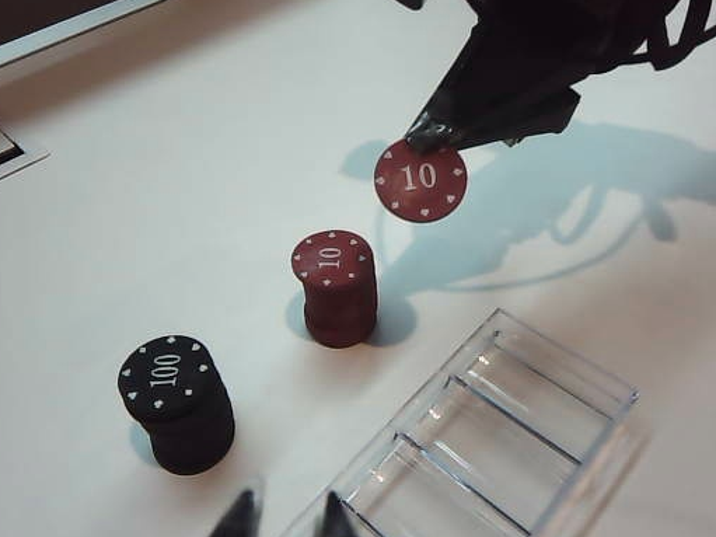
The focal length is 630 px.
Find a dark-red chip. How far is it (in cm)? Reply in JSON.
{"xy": [419, 187], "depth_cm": 26.2}
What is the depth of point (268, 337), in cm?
34.4
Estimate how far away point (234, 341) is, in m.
0.34
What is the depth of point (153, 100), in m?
0.51
